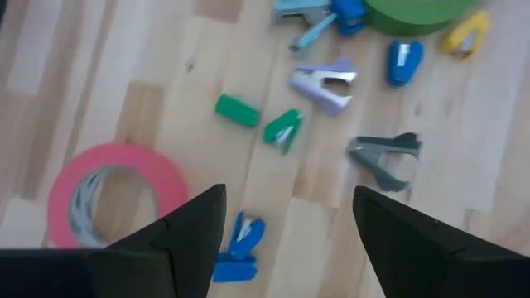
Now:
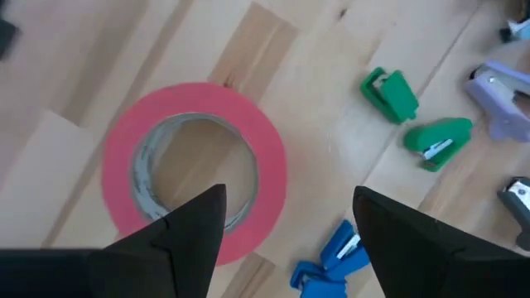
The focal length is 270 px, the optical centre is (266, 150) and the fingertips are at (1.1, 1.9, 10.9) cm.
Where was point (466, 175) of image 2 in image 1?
[321, 147]
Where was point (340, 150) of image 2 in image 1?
[222, 161]
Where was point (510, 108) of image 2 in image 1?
[320, 92]
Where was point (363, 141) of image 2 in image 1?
[236, 148]
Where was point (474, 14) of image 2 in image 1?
[280, 38]
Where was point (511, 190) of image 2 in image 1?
[357, 148]
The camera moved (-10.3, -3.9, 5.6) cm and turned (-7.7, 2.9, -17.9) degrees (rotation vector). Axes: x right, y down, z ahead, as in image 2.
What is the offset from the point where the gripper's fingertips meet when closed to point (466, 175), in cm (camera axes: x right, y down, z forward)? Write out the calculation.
In image 1: (321, 147)
Lens distortion: small
Without the rotation = (321, 147) rotated by (7.7, -2.9, 17.9) degrees = (311, 126)
Parallax in x = 311 - 466 = -155 px
Pixels from centre = 311 - 266 = 45 px
Depth = (focal length * move right - pixels from centre * move ahead) / parallax = (270 * (-10.3) - 45 * 5.6) / (-155) = (-2781 - 252) / (-155) = -3033 / (-155) = 19.6 cm
Right of the camera ~ 14.8 cm
Down from the camera ~ 1.8 cm
From the fingertips = (right, down, depth) - fingertips = (14.8, 1.8, 19.6) - (1.1, 1.9, 10.9) = (13.7, -0.1, 8.7) cm
Between the fingers? no
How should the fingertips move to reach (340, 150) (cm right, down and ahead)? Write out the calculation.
In image 1: (222, 161)
Lens distortion: small
Without the rotation = (222, 161) rotated by (7.7, -2.9, 17.9) degrees = (212, 109)
Parallax in x = 212 - 340 = -128 px
Pixels from centre = 212 - 266 = -54 px
Depth = (focal length * move right - pixels from centre * move ahead) / parallax = (270 * (-10.3) - (-54) * 5.6) / (-128) = (-2781 - (-302.4)) / (-128) = -2478.6 / (-128) = 19.4 cm
Right of the camera = (x - centre x) * depth / focal length = (340 - 266) * 19.4 / 270 = 5.3 cm
Down from the camera = (y - centre y) * depth / focal length = (150 - 150) * 19.4 / 270 = 0.0 cm
From the fingertips = (right, down, depth) - fingertips = (5.3, 0.0, 19.4) - (1.1, 1.9, 10.9) = (4.2, -1.9, 8.5) cm
Between the fingers? no
